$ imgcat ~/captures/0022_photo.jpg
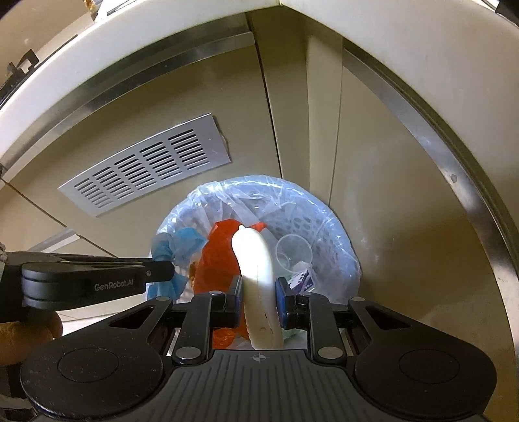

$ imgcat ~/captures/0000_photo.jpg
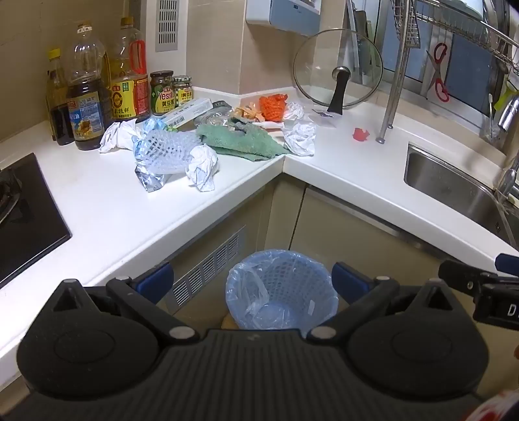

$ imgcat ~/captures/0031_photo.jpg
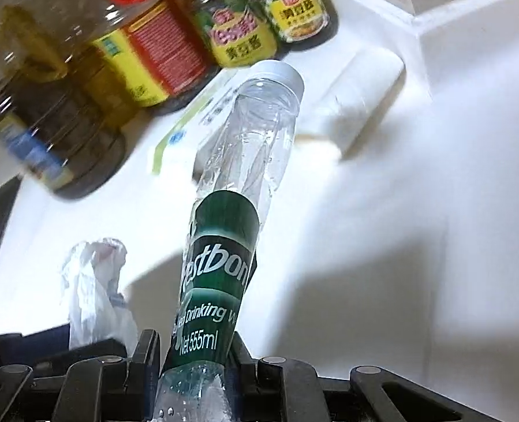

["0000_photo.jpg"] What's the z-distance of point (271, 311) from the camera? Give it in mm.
655 mm
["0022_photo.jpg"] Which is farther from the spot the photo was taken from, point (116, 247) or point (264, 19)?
Point (116, 247)
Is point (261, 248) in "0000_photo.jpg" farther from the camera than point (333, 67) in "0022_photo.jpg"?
Yes
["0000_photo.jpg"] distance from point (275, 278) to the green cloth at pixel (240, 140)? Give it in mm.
369 mm
